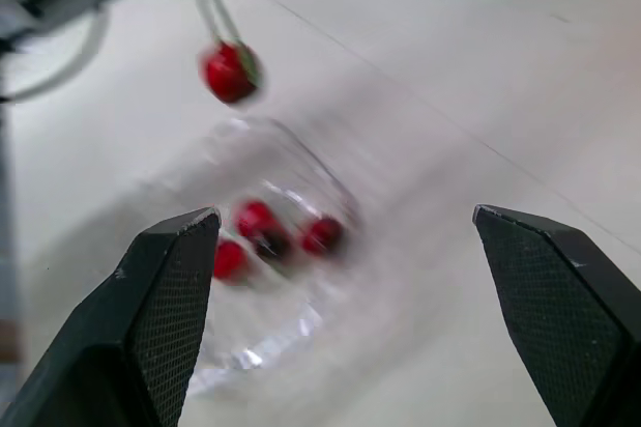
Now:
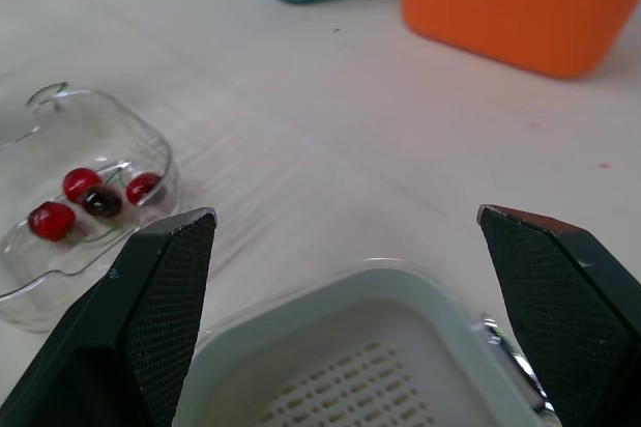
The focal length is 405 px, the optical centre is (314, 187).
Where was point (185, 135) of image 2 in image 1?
[368, 166]
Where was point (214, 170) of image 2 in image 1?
[403, 217]
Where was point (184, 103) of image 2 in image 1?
[367, 124]
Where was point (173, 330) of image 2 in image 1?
on the gripper
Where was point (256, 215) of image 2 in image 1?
[457, 287]
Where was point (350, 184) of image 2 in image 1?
hidden
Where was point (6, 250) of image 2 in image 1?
hidden
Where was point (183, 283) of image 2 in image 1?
on the gripper
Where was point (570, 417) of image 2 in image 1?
on the gripper
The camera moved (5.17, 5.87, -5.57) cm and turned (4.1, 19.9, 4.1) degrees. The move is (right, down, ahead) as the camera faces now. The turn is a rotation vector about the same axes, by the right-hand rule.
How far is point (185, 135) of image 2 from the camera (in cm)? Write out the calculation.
In image 1: (368, 166)
Lens distortion: small
Corrected for the turn = (368, 166) rotated by (-4.1, -19.9, -4.1) degrees = (225, 196)
Parallax in y = 196 - 135 = 61 px
Pixels from centre = 196 - 187 = 9 px
Depth = (focal length * move down - pixels from centre * move ahead) / parallax = (405 * 5.87 - 9 * (-5.57)) / 61 = (2377.35 - (-50.13)) / 61 = 2427.48 / 61 = 39.8 cm
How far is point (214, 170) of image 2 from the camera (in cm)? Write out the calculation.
In image 1: (403, 217)
Lens distortion: small
Corrected for the turn = (403, 217) rotated by (-4.1, -19.9, -4.1) degrees = (264, 245)
Parallax in y = 245 - 170 = 75 px
Pixels from centre = 245 - 187 = 58 px
Depth = (focal length * move down - pixels from centre * move ahead) / parallax = (405 * 5.87 - 58 * (-5.57)) / 75 = (2377.35 - (-323.06)) / 75 = 2700.41 / 75 = 36.0 cm
